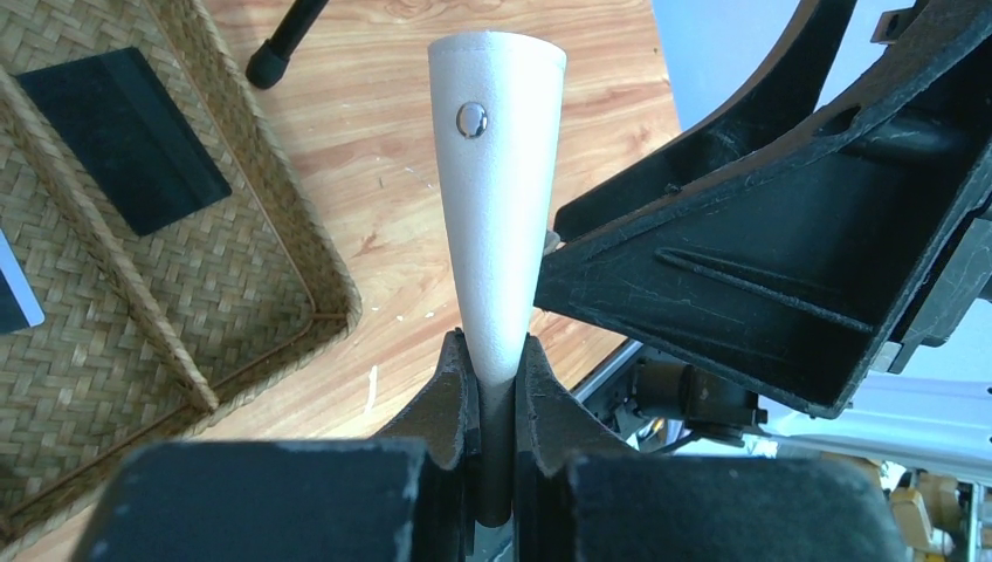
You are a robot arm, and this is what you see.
Prompt: Suppose you stand behind the camera facing the same way. Which shoulder, right or left, is the woven tray at pixel (194, 309) closer to?
Response: left

Prompt: Turning the photo upside down by spinning it 180 degrees, on which side would the black card at pixel (101, 98) appear, right or left?
Response: right

